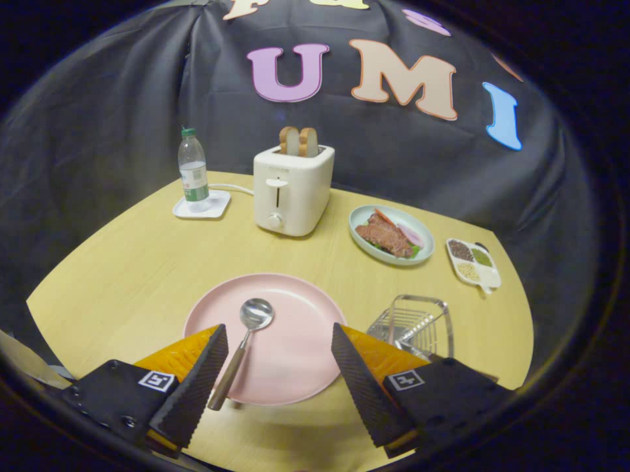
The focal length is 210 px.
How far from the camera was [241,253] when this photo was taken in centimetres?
37.2

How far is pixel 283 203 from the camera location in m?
0.380

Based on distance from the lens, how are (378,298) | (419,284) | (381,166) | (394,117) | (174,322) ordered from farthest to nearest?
(381,166)
(394,117)
(419,284)
(378,298)
(174,322)

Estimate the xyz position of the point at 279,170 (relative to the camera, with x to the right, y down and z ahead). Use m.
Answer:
(-0.058, -0.128, 0.346)

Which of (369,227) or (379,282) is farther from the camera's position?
(369,227)

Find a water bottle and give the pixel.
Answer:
(191,170)

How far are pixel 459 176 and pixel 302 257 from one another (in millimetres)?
616

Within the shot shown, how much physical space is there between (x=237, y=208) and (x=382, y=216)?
35.0cm

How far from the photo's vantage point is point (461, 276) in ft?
1.190

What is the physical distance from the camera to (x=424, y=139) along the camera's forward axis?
54.6 cm

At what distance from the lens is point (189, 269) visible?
317mm

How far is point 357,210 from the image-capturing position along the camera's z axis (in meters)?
0.502

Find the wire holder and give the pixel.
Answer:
(416, 325)

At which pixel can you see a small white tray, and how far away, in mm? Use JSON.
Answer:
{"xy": [202, 206], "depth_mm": 463}

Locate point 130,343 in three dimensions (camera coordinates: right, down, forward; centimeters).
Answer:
(-25.3, 17.6, 17.8)

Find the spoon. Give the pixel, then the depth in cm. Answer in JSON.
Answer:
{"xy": [244, 344], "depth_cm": 21.9}

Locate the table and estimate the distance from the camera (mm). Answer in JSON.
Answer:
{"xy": [124, 275], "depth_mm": 270}

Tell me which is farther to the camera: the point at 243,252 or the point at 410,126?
the point at 410,126

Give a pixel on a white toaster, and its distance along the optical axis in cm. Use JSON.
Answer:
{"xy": [292, 190], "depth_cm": 36.1}

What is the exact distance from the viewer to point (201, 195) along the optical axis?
0.445 m

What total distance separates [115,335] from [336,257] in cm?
41.7

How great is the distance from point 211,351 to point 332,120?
0.708 m

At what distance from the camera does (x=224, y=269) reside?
333 millimetres
